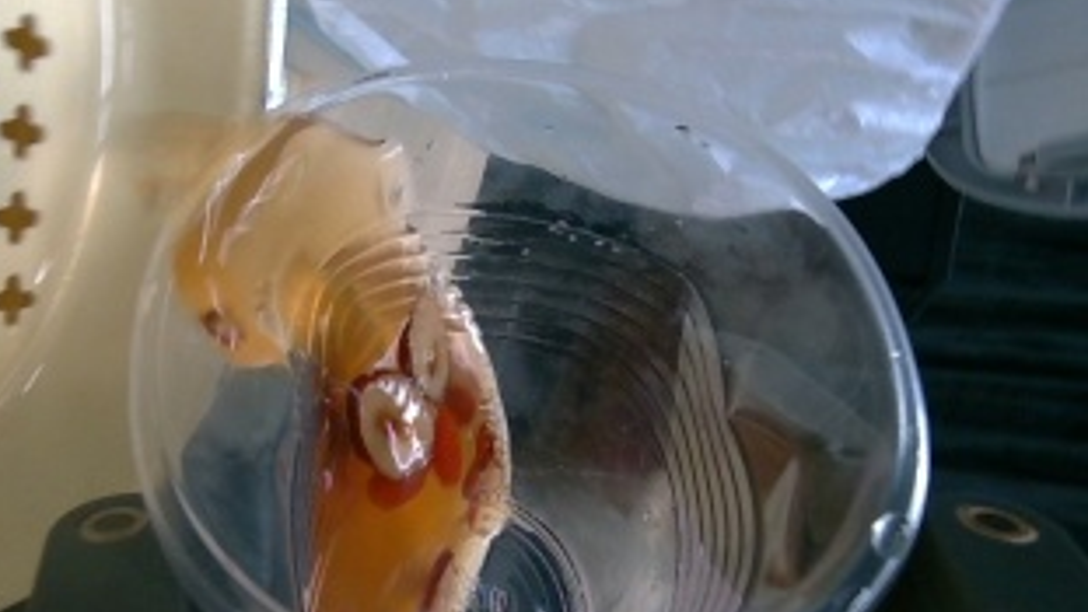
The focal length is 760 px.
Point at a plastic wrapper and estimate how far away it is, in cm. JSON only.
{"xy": [806, 22], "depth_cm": 18.1}
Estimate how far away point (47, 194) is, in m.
0.116
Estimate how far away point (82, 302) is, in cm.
12.2
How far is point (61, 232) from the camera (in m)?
0.119
